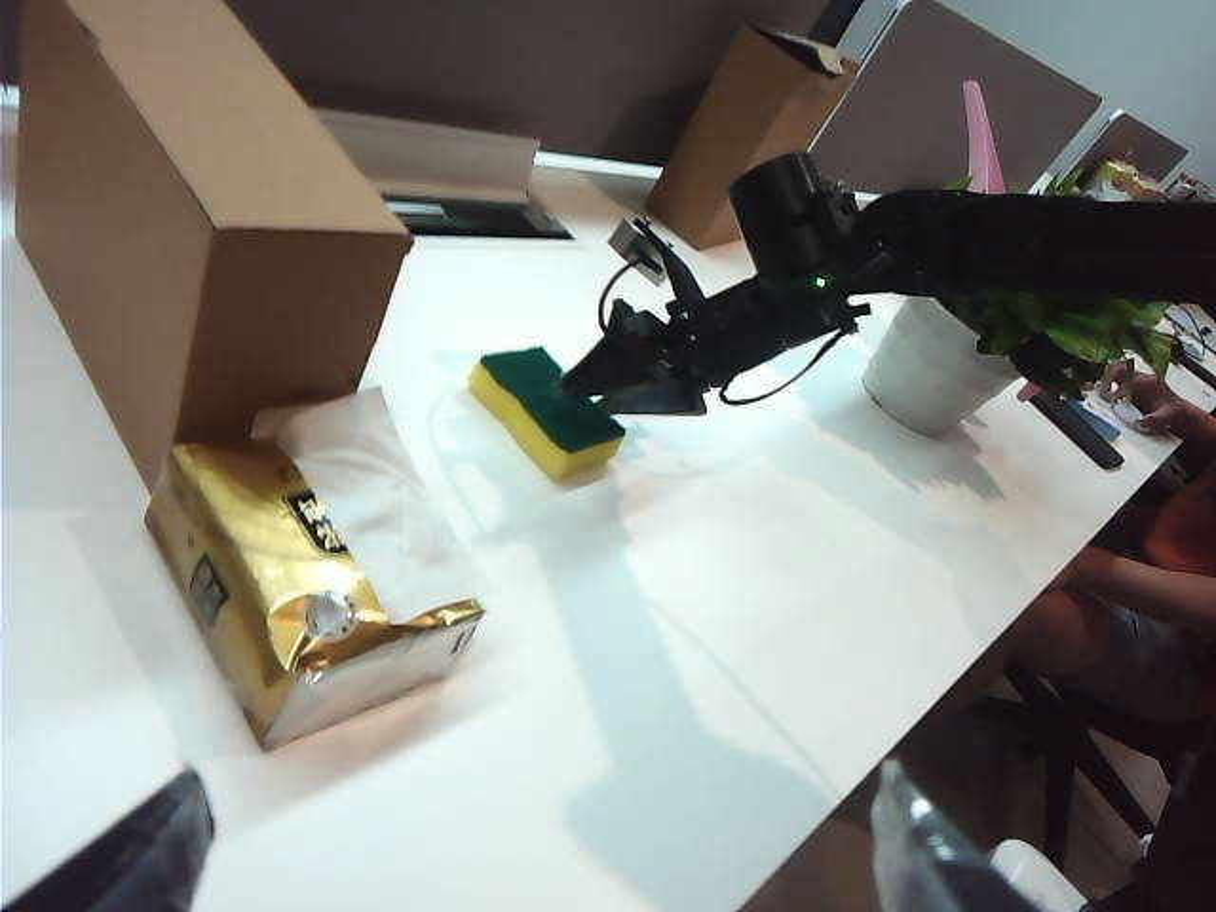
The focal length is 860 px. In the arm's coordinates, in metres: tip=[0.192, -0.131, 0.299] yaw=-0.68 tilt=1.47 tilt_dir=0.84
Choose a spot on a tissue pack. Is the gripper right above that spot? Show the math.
Tissue pack: at (303, 608)
Spot straight below the gripper: below the picture
Error right in the picture ≈ -0.046 m
Error up in the picture ≈ 0.206 m
Picture right, in the arm's axes = (cos(yaw), sin(yaw)) = (cos(-0.68), sin(-0.68)) = (0.778, -0.629)
Picture up, in the arm's axes = (-sin(yaw), cos(yaw)) = (0.629, 0.778)
Move = error right · picture right + error up · picture up = -0.046 · (0.778, -0.629) + 0.206 · (0.629, 0.778) = (0.094, 0.189) m
Goal = tip + move = (0.192, -0.131) + (0.094, 0.189) = (0.286, 0.058) m
Length of the move = √(0.094² + 0.189²) = 0.211 m
Lined up (within 0.02 m)? 0.211 ≥ 0.02, so no
